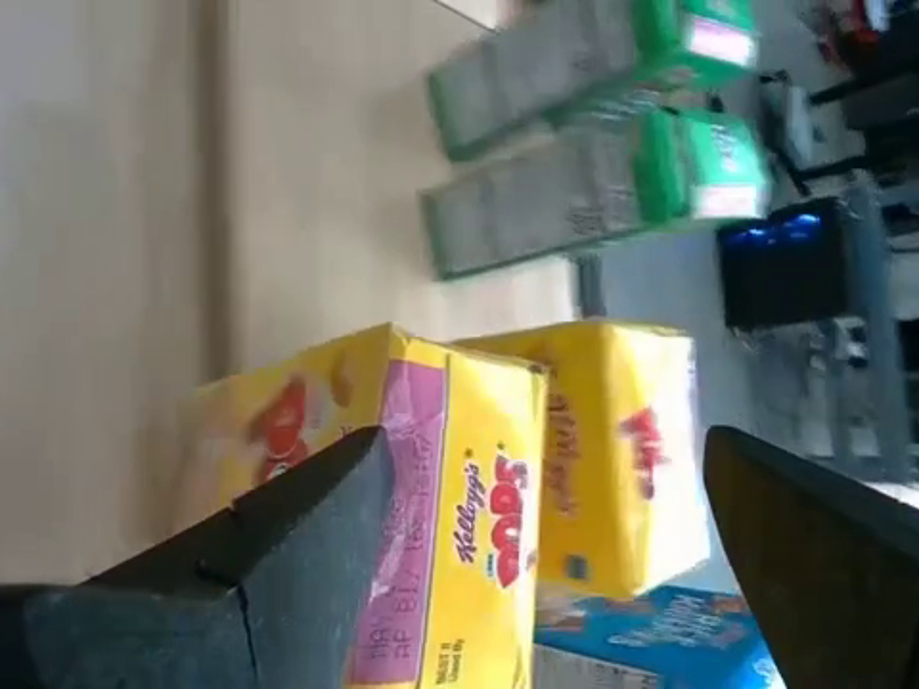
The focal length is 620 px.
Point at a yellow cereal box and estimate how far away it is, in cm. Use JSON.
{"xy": [623, 504], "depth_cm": 14.6}
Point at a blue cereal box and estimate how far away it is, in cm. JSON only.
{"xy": [674, 640], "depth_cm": 21.8}
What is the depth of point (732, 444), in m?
0.096
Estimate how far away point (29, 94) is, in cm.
20.6
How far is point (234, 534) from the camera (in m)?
0.067
